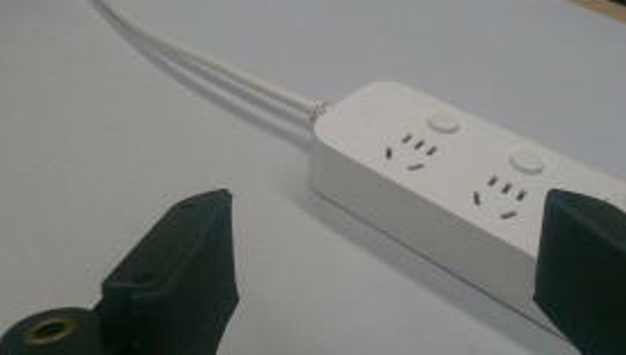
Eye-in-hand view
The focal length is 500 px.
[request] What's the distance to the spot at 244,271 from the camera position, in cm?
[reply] I'd say 19.8 cm.
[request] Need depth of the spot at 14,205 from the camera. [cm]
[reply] 21.7 cm or so.
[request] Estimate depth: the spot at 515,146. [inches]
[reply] Close to 8.6 in.
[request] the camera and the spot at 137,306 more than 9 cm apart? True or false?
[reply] False
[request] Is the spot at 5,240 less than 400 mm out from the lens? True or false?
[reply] True
